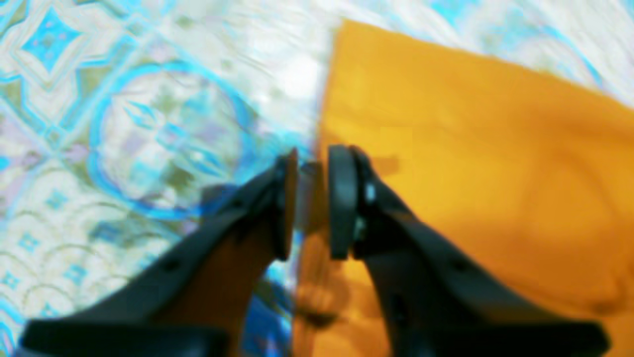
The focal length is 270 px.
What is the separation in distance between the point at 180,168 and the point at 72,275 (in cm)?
8.8

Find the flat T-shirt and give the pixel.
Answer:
[471, 149]

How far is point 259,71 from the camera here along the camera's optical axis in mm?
169

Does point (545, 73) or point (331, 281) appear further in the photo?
point (545, 73)

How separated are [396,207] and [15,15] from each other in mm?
246

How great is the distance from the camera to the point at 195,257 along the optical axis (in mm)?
65

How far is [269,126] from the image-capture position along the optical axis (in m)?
0.17

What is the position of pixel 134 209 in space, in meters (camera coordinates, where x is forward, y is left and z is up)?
(0.159, 0.111, -0.017)

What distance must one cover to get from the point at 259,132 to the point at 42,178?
12.8 cm

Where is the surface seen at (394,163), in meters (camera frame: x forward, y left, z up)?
(0.167, -0.045, 0.011)

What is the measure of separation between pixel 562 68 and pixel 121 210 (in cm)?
30.8

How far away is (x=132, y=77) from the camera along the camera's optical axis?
16.1 cm

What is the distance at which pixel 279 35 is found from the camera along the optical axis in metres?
0.17

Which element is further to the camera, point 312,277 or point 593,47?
point 593,47

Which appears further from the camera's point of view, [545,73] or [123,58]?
[545,73]

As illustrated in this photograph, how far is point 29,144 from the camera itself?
0.15 meters

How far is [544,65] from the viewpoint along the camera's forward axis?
0.19 m

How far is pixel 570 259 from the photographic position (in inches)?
6.82
